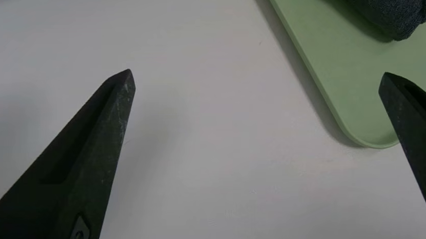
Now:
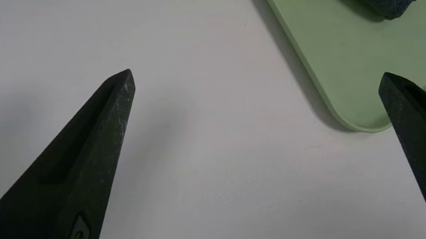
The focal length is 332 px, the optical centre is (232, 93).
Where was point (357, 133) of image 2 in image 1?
[365, 149]
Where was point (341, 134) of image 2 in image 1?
[349, 149]
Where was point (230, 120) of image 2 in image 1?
[245, 134]
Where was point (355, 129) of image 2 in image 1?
[363, 145]
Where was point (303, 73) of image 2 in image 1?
[314, 90]
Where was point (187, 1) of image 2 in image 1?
[206, 21]
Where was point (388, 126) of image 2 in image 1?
[396, 143]
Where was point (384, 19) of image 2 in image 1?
[392, 40]
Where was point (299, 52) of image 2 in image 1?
[310, 71]
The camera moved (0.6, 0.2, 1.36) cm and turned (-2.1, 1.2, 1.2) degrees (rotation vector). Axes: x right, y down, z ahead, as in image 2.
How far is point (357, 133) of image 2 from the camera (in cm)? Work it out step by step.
Match in image 1: (365, 149)
Lens distortion: small
With the camera's turn undone = (365, 149) rotated by (2.1, -1.2, -1.2) degrees = (357, 133)
Shift in x = 357 - 357 = 0 px, too small to triangulate
Depth by eye ≈ 25.2 cm
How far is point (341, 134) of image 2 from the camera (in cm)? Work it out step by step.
Match in image 1: (349, 149)
Lens distortion: small
With the camera's turn undone = (349, 149) rotated by (2.1, -1.2, -1.2) degrees = (342, 134)
Shift in x = 342 - 341 = 1 px, too small to triangulate
Depth by eye ≈ 24.9 cm
